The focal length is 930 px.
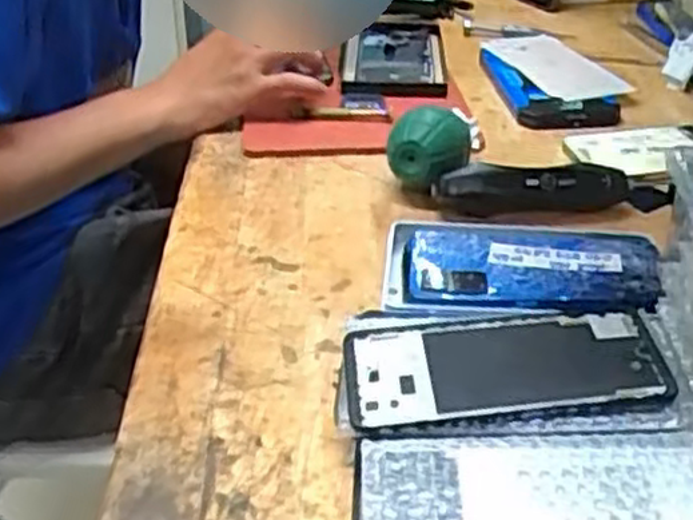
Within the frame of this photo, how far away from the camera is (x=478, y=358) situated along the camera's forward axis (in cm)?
47.7

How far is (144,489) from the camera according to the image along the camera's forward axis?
449mm

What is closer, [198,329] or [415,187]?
[198,329]

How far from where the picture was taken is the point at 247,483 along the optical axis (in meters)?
0.452

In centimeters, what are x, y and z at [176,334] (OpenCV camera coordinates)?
(-9.6, 4.2, 54.6)

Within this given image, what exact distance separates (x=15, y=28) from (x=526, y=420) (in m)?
0.438

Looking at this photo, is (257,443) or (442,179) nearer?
(257,443)

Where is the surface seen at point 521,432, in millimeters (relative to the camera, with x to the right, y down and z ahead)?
(84, 82, 447)

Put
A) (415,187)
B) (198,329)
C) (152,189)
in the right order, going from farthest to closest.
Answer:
1. (152,189)
2. (415,187)
3. (198,329)

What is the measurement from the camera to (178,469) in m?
0.459

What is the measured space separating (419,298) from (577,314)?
9.4 centimetres

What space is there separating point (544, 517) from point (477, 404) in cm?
6.5

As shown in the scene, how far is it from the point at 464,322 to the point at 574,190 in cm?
17.9

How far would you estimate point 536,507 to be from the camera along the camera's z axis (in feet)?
1.339

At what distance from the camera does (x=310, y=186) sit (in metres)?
0.680

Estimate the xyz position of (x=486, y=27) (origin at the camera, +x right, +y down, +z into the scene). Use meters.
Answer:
(0.150, -0.248, 0.975)

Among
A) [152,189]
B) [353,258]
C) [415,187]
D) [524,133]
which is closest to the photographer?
[353,258]

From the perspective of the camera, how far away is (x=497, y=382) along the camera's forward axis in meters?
0.458

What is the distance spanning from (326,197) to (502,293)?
171mm

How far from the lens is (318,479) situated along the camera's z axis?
456 mm

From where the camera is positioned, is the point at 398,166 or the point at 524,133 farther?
the point at 524,133

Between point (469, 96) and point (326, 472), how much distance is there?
0.451m

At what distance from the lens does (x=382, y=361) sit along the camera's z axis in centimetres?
48.1
